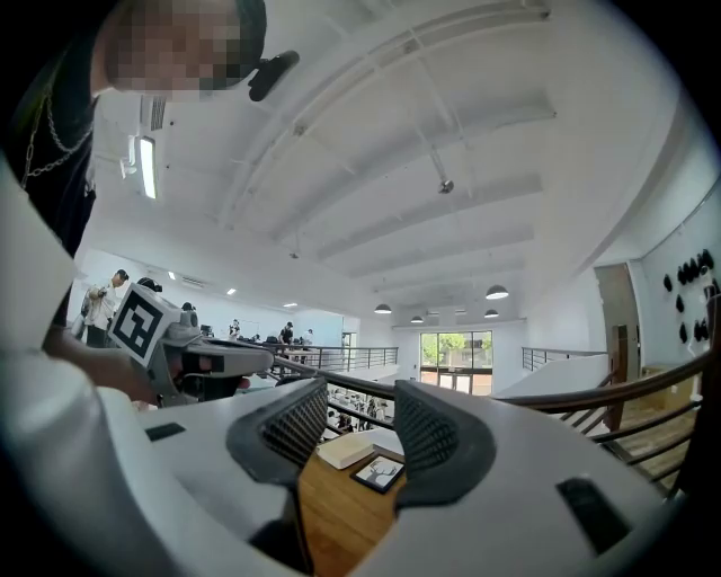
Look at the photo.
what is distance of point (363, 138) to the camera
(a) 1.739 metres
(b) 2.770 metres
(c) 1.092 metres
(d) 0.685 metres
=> a
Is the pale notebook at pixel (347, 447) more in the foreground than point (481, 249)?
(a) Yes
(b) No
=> a
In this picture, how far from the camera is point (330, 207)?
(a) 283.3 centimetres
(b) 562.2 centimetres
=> a
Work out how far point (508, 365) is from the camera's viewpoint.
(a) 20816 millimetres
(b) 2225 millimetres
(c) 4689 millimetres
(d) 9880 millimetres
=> c
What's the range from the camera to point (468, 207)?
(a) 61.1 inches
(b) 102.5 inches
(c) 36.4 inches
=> b
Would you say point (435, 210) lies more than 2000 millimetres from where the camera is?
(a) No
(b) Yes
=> b
